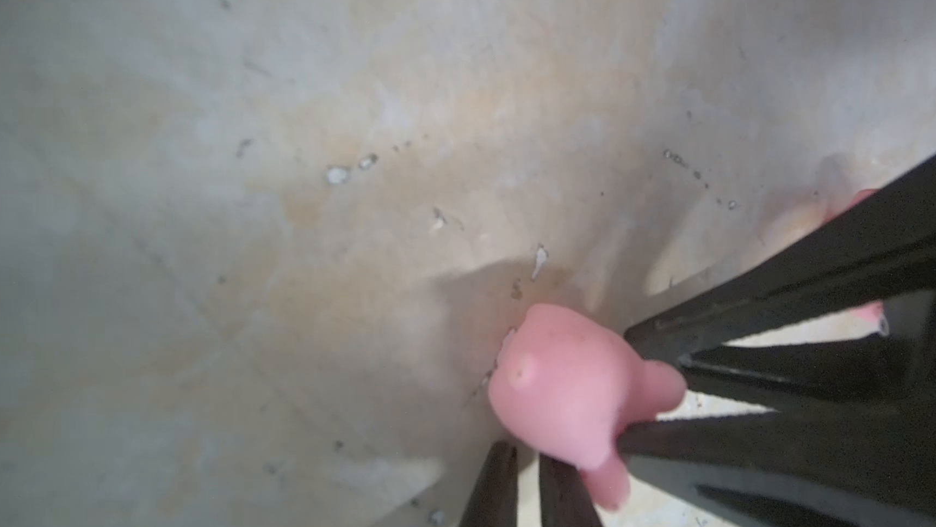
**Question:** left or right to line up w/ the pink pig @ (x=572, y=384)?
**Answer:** right

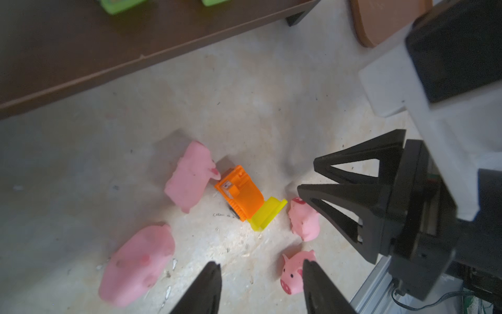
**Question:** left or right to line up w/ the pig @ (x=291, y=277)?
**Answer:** right

